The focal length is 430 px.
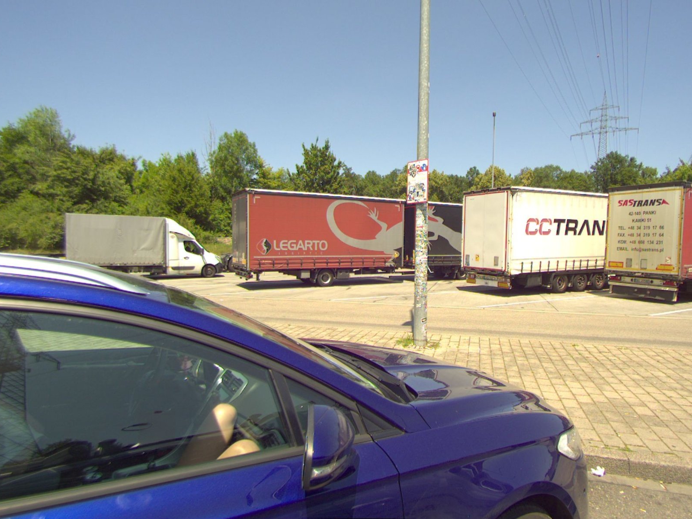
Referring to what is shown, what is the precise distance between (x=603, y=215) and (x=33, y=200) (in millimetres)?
41504

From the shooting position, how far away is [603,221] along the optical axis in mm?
15606

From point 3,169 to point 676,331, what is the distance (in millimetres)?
52690

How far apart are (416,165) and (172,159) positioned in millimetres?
44349

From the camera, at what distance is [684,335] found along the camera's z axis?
26.3 feet

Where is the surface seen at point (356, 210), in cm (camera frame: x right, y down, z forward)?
(49, -216, 1977)

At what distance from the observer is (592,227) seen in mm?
17936

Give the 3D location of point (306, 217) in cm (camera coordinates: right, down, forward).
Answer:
(-172, -174, 1867)

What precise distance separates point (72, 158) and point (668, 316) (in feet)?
143

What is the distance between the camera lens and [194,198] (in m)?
37.4

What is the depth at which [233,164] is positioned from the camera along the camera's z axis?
4082cm

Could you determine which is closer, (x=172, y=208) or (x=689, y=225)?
(x=689, y=225)

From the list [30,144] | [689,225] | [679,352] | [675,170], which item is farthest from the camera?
[30,144]

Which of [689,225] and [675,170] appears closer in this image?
[689,225]

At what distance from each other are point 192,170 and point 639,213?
3500cm

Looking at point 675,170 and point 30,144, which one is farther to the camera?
point 30,144

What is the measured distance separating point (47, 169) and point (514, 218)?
131 feet

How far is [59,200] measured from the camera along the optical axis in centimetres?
3668

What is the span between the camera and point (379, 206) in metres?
20.4

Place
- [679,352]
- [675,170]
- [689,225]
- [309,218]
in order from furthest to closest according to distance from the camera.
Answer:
[675,170] → [309,218] → [689,225] → [679,352]

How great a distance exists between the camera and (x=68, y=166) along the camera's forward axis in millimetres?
37112

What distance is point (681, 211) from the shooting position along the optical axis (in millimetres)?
13815

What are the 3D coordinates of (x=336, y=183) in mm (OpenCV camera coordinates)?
(-952, -7547, 44216)
